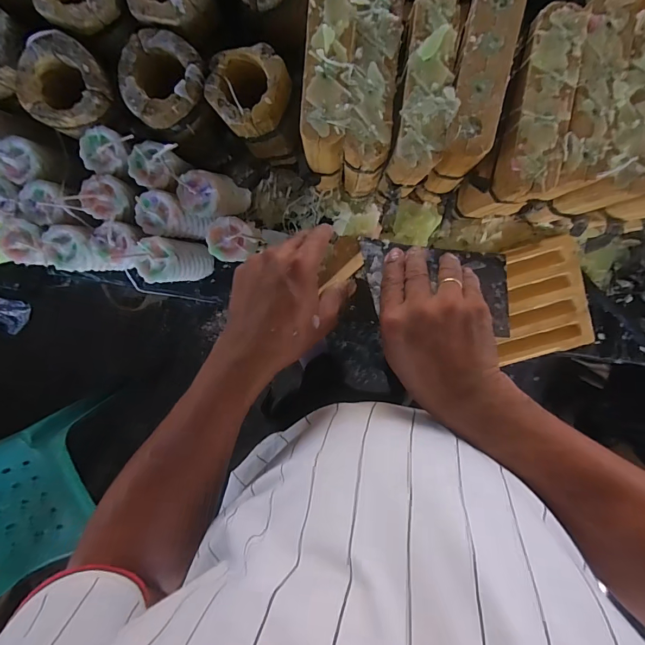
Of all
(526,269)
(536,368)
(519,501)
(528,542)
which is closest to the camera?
(528,542)

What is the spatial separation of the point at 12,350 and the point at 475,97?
1.78 m

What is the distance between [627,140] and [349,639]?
0.46 m

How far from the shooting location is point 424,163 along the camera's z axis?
0.37 meters

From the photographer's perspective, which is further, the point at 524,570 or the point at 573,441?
the point at 573,441

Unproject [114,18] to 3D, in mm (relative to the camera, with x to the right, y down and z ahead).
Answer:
(-228, -333, 425)

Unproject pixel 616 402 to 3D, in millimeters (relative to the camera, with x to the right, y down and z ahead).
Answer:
(746, 202, 985)

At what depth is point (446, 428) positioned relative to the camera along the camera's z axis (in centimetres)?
31.2

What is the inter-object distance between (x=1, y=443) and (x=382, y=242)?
4.184 ft

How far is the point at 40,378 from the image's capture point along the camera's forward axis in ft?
5.36

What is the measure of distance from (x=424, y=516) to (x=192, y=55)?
19.29 inches

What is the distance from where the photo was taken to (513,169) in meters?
0.37

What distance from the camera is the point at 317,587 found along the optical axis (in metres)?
0.19

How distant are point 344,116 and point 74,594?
1.456 ft

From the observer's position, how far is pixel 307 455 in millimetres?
296

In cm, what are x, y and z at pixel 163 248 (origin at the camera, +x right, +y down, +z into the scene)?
(-18.8, -8.7, 46.1)

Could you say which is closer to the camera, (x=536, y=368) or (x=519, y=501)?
(x=519, y=501)

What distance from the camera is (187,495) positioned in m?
0.32

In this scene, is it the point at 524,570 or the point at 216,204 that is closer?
the point at 524,570

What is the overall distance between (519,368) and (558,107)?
118.2 centimetres

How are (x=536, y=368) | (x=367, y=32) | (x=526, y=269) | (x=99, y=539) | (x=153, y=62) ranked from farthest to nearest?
(x=536, y=368) > (x=526, y=269) > (x=153, y=62) > (x=367, y=32) > (x=99, y=539)

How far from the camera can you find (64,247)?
18.32 inches

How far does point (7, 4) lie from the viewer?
0.42m
